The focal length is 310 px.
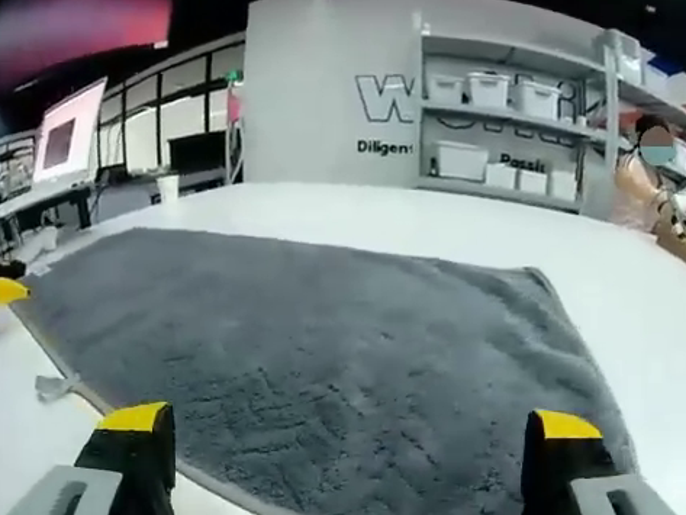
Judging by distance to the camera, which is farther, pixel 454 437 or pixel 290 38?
pixel 290 38

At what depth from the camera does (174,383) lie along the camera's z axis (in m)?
0.16

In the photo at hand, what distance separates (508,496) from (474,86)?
2.24 m

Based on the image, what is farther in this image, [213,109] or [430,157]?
[213,109]

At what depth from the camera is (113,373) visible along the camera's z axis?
15.9 centimetres

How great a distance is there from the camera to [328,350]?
20.4 centimetres

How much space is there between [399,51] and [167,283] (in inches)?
111.99

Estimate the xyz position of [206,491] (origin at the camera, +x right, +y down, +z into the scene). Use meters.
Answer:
(-0.061, 0.104, 0.098)

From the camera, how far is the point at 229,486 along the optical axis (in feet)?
0.33

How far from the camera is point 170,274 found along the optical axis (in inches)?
12.66

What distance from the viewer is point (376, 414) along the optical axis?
14.9 cm

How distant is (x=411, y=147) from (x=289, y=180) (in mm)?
1227

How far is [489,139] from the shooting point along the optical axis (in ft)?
7.68

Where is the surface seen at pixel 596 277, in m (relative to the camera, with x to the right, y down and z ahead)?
(0.378, 0.024, 0.342)

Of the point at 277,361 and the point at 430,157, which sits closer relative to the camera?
the point at 277,361

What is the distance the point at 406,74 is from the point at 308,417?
2874 millimetres

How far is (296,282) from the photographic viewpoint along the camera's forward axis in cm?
30.9

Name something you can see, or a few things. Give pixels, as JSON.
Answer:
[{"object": "small loop tag", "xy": [55, 385]}, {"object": "table", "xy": [672, 332]}]
